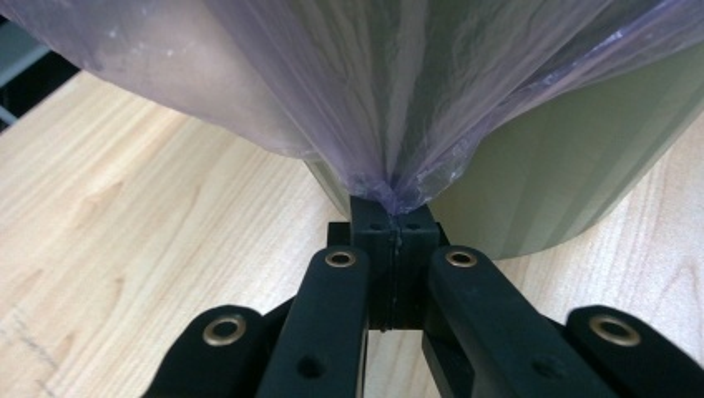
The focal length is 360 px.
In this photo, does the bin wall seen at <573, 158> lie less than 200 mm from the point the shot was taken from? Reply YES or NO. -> YES
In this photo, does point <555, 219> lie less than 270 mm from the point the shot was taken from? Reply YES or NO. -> YES
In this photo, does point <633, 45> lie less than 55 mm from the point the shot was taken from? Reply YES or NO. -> NO
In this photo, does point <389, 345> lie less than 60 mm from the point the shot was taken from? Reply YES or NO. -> NO
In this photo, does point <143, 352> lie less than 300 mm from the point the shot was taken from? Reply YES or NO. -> YES
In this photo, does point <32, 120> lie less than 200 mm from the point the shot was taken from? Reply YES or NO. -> NO
